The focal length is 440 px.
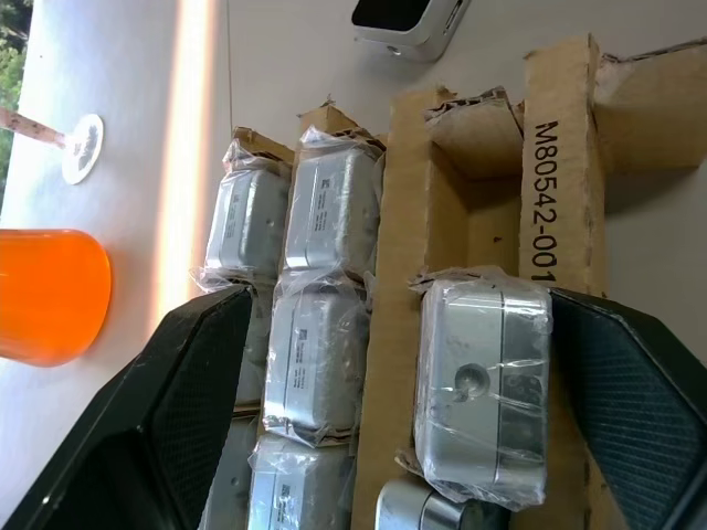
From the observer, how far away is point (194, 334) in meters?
0.07

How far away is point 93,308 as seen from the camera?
0.991ft

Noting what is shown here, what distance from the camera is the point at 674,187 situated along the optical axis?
0.12 meters

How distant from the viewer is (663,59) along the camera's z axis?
0.09 meters

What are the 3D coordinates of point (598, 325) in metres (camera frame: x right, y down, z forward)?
(0.043, 0.010, 0.077)

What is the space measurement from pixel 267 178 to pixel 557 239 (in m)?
0.11

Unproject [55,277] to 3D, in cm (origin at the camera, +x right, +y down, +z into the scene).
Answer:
(-19.9, 0.7, 28.6)

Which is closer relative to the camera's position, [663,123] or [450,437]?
[450,437]

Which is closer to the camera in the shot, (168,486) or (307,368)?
(168,486)

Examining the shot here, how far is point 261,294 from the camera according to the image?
0.16 metres

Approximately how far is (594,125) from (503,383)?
75mm

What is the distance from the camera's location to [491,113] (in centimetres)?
11.5

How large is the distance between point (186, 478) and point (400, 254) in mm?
85

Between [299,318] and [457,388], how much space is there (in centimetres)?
5.9

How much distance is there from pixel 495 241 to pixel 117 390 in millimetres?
121

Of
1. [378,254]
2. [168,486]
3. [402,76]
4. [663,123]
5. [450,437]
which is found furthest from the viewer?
[402,76]

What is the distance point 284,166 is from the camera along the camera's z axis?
17.1 cm

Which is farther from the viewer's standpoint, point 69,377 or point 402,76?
point 69,377

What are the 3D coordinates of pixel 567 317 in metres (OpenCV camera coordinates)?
(0.042, 0.010, 0.086)

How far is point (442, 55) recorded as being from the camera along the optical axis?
0.570 feet

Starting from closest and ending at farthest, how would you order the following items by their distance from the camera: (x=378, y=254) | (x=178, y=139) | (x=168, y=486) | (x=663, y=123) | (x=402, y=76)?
(x=168, y=486)
(x=663, y=123)
(x=378, y=254)
(x=402, y=76)
(x=178, y=139)

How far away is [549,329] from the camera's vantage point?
0.08m
